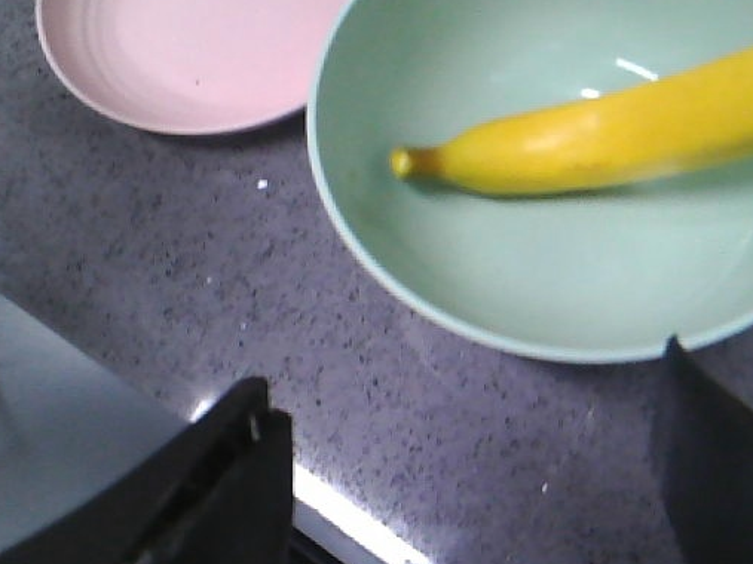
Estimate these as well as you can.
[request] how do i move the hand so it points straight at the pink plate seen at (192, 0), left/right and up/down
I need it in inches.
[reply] Left: 5.8 inches / up: 1.8 inches
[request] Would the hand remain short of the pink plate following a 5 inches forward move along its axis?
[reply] Yes
